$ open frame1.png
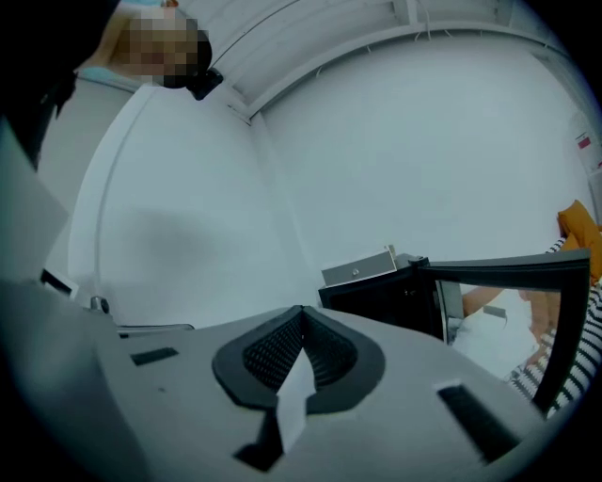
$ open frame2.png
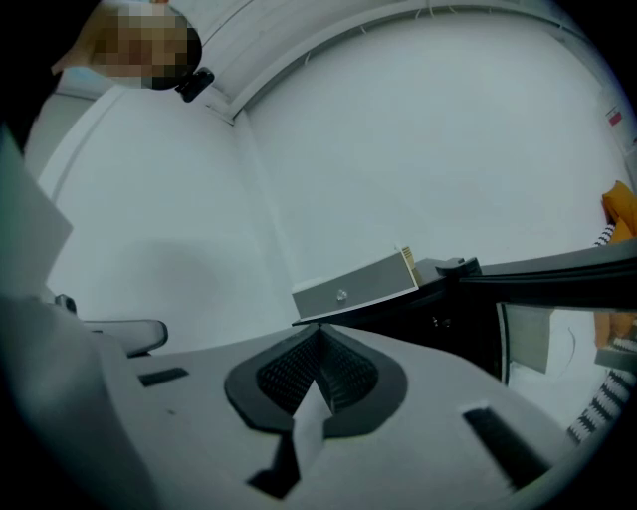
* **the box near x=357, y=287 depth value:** 25.7 centimeters.
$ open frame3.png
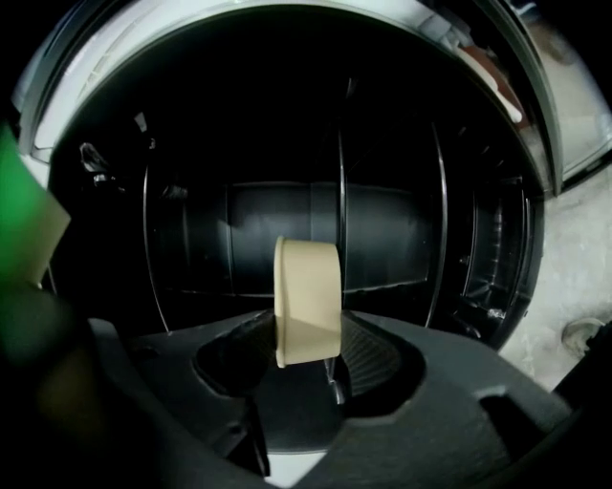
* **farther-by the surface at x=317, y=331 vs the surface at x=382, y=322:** 2.4 centimeters.
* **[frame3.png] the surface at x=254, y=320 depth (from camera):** 7.6 centimeters.
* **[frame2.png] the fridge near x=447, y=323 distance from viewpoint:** 22.5 centimeters.
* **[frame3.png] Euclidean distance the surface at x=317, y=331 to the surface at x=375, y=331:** 4.4 centimeters.
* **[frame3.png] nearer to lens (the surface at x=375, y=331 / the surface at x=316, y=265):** The surface at x=375, y=331.
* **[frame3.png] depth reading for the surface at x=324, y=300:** 9.7 centimeters.
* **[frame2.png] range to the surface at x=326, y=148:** 65.1 centimeters.
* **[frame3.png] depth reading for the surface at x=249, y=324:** 7.0 centimeters.
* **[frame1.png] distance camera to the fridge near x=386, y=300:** 43.6 centimeters.
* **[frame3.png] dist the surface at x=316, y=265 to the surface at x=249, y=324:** 5.8 centimeters.
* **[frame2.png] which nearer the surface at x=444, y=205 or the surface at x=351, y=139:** The surface at x=444, y=205.
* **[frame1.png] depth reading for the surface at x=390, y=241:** 68.3 centimeters.
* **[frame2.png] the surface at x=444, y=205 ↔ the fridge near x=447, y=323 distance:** 43.9 centimeters.
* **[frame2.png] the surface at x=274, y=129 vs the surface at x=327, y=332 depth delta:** 71.3 centimeters.
